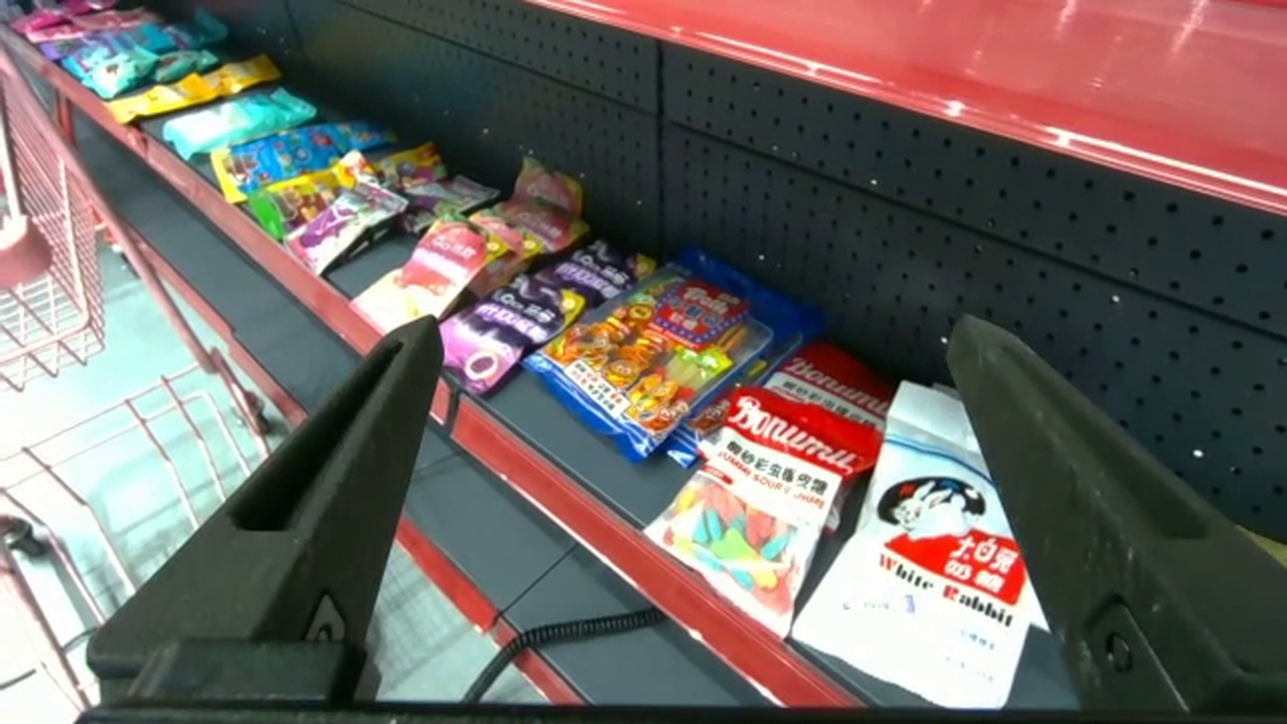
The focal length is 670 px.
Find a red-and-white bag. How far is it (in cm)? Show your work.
Position in the image: (775, 473)
Edges: (714, 586), (807, 405)
Span in the image = √((807 - 714)² + (586 - 405)²) = 203 px
Real span ≈ 15.9 cm
Distance from the camera = focal length × real span / span in the image = 670 × 15.9 / 203 = 52.5 cm
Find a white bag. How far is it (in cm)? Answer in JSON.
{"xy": [926, 554], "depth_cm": 44.6}
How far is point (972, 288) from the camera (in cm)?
53.2
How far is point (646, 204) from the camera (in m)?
0.733
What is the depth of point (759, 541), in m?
0.470
